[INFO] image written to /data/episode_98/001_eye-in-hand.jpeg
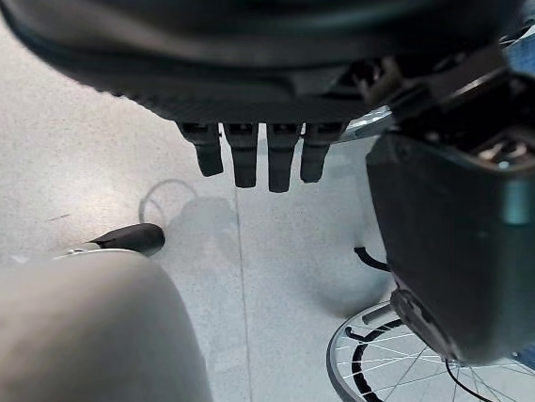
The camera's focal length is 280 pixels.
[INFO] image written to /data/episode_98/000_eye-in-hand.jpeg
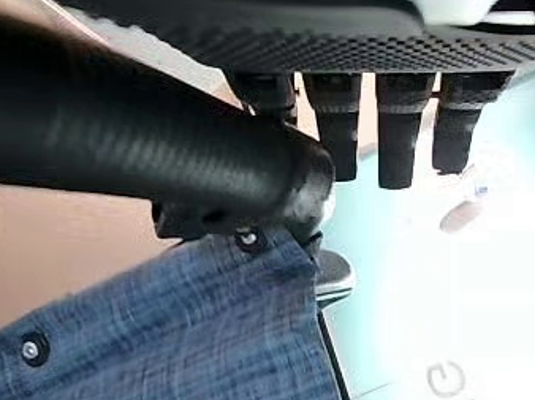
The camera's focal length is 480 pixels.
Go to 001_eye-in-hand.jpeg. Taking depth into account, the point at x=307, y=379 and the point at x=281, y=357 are 86 millimetres apart.
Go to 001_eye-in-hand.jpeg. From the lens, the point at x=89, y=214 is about 542 millimetres away.
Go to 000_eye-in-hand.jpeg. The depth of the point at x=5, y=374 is 254 millimetres.
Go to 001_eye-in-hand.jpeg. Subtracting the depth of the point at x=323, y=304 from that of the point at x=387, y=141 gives -586 millimetres.
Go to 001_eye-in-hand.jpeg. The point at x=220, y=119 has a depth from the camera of 80 millimetres.
